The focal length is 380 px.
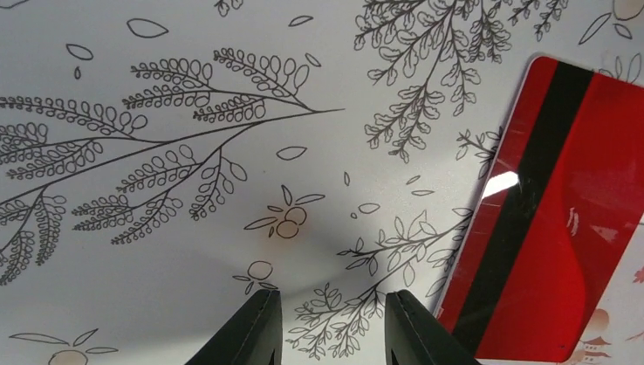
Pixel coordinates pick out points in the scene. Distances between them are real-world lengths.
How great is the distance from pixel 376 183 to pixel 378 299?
0.034 m

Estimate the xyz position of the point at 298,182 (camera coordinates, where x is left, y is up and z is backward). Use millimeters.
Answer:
(5, 0, -87)

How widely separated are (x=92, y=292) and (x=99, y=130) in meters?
0.039

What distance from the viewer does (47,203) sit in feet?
0.259

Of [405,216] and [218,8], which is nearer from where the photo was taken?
[218,8]

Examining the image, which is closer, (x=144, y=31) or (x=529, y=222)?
(x=144, y=31)

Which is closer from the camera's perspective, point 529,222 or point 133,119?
point 133,119

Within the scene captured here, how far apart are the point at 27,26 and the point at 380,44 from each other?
67 mm

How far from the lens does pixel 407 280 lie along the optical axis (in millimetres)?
102

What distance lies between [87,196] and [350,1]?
0.223ft

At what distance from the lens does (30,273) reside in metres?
0.084

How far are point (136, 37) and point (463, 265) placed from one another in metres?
0.095

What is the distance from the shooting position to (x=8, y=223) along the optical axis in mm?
79

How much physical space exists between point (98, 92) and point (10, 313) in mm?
56

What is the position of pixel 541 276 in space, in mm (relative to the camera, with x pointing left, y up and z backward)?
(-65, -28, -110)

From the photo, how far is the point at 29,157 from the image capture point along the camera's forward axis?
7.5 centimetres

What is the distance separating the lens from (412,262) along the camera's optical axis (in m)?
0.100

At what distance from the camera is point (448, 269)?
0.104m

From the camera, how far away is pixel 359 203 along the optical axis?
92 millimetres

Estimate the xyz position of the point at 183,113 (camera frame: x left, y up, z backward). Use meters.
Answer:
(0.028, 0.014, -0.077)

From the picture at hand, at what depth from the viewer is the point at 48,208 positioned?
7.9cm
